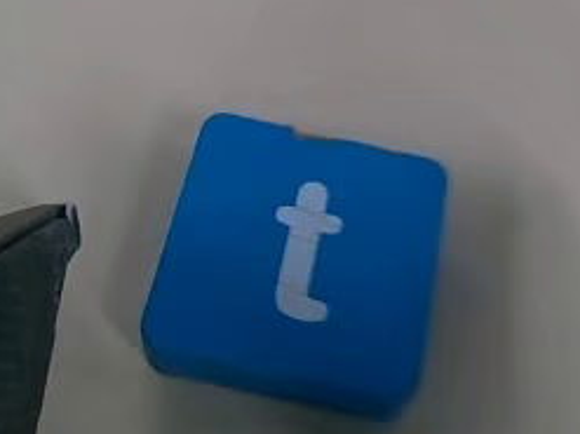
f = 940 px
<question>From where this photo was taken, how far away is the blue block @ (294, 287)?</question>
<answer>Maybe 4.5in.</answer>
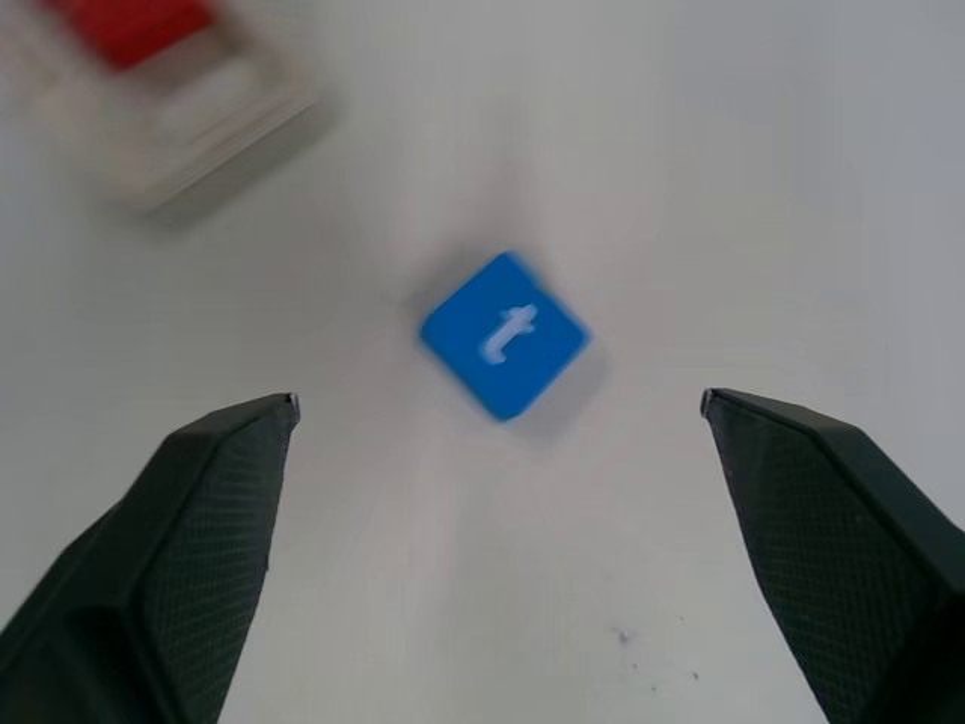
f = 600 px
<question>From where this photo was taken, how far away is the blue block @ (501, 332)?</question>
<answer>Maybe 6.5in.</answer>
